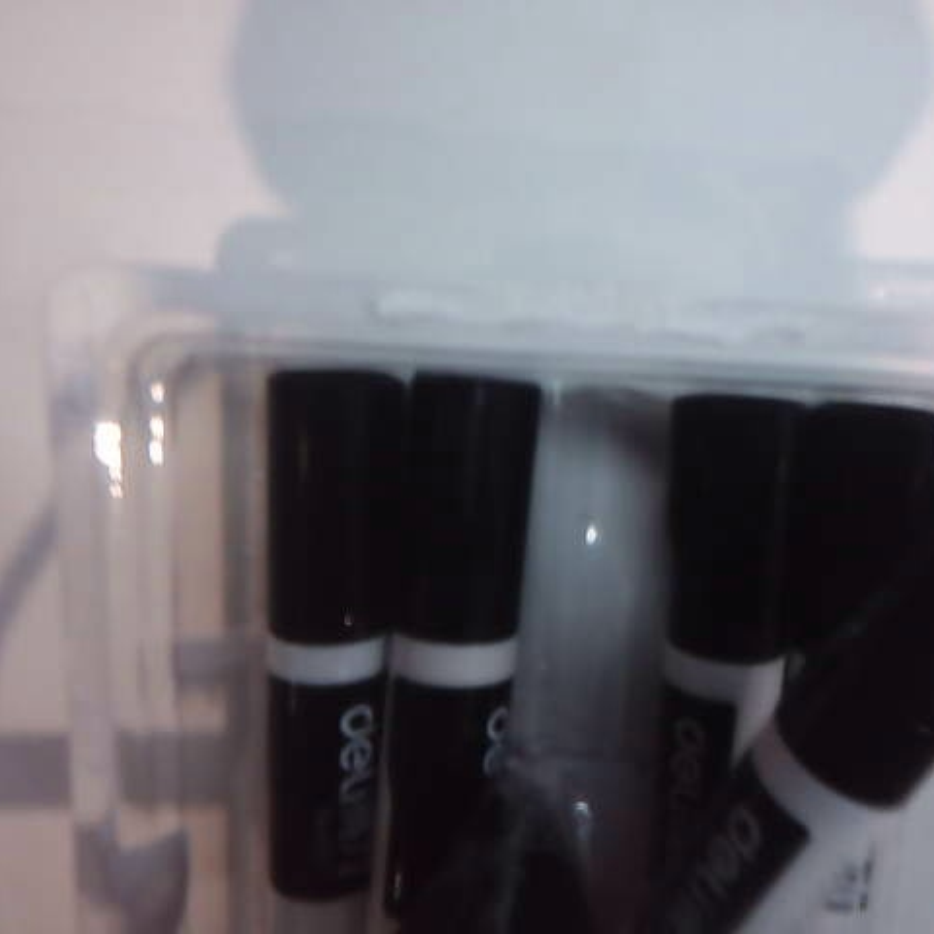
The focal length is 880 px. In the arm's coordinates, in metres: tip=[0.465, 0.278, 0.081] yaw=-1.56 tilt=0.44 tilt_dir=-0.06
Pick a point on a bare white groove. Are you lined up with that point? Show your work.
Bare white groove: at (592, 565)
Where the gripper would land: (531, 712)
Offset right in the image: about 0.008 m
Offset up in the image: about 0.021 m
Image right, in the arm's axes = (cos(yaw), sin(yaw)) = (cos(-1.56), sin(-1.56)) = (0.011, -1.000)
Image up, in the arm's axes = (-sin(yaw), cos(yaw)) = (1.000, 0.011)
Move = offset right * image right + offset up * image up = 0.008 * (0.011, -1.000) + 0.021 * (1.000, 0.011) = (0.021, -0.008) m
Target = tip + move = (0.465, 0.278) + (0.021, -0.008) = (0.486, 0.270) m
Distance to move = sqrt(0.021^2 + (-0.008)^2) = 0.022 m
Lined up (within 0.02 m)? 0.022 >= 0.02, so no
